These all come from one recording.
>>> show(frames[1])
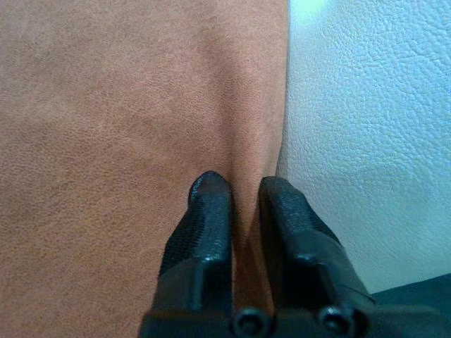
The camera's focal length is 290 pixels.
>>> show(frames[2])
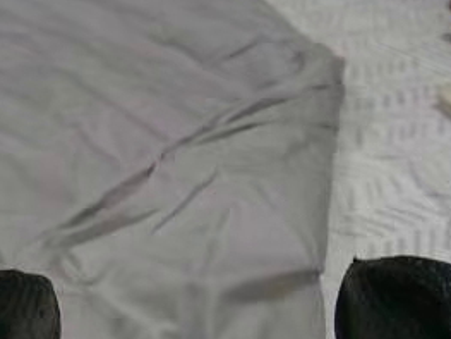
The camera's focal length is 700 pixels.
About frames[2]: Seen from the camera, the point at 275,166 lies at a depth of 21.0 inches.
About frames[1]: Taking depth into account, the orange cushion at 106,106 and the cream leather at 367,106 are 4.1 inches apart.
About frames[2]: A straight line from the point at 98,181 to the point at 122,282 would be 6.5 inches long.
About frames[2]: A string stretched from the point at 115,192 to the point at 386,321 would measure 16.6 inches.
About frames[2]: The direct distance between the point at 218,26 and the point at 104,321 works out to 20.0 inches.
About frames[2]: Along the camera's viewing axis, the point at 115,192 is 19.6 inches out.
